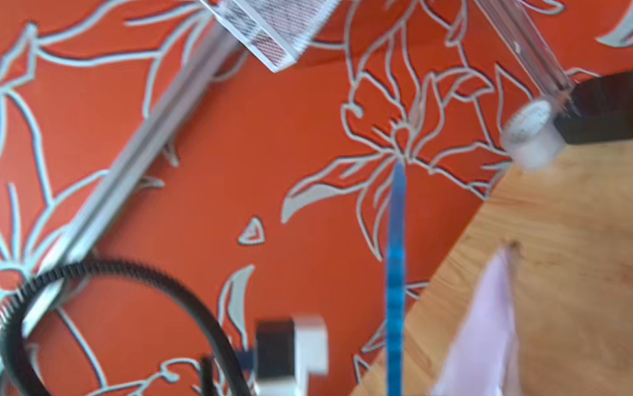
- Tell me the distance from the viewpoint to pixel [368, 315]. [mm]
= 707
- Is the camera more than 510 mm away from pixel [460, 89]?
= Yep
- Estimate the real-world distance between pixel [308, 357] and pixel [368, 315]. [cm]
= 45.8
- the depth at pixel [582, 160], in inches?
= 21.5
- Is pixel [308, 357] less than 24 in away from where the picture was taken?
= Yep
